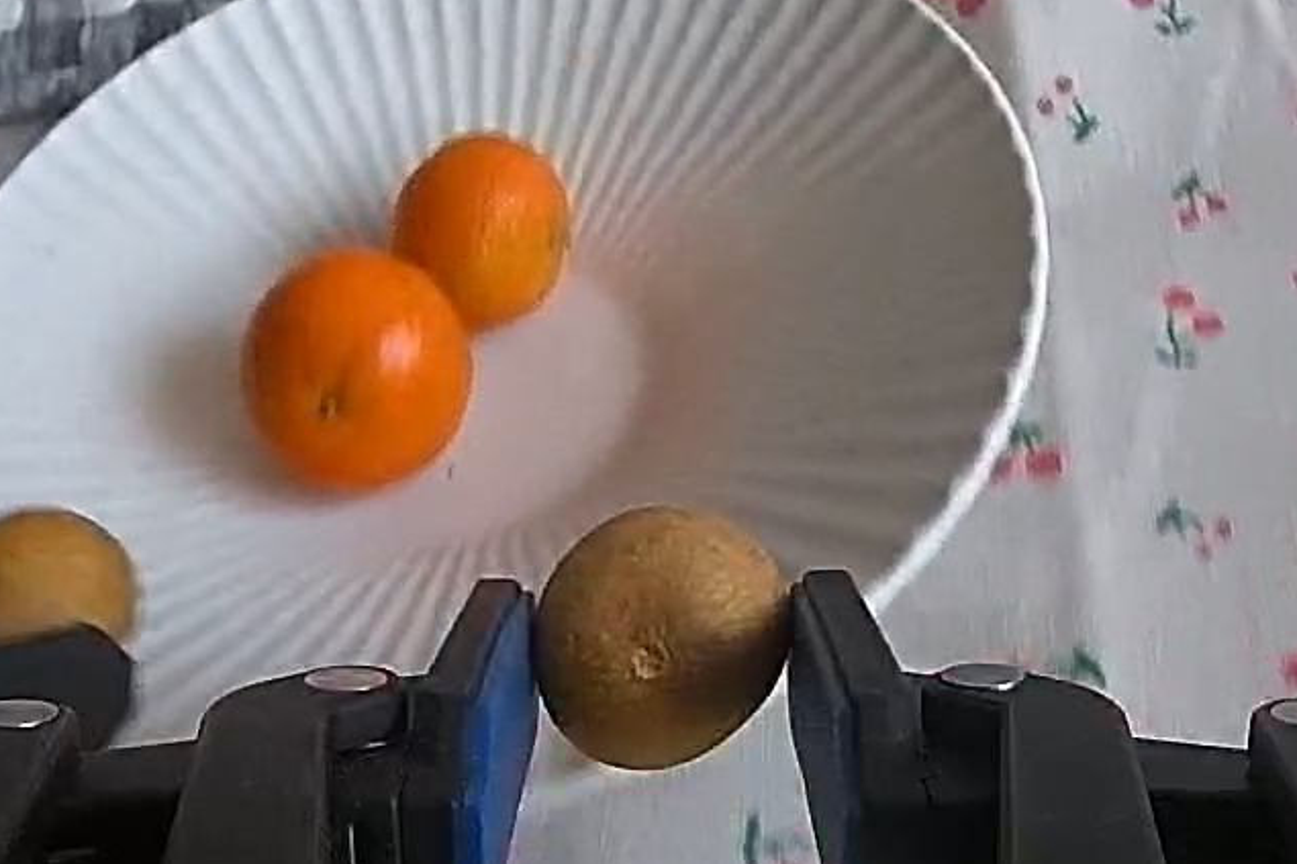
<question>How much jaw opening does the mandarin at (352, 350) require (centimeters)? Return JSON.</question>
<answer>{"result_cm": 4.2}</answer>
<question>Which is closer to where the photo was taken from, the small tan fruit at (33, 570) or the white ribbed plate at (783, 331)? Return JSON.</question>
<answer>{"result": "small tan fruit"}</answer>
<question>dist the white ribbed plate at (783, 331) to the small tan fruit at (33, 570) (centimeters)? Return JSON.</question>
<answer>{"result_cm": 14.1}</answer>
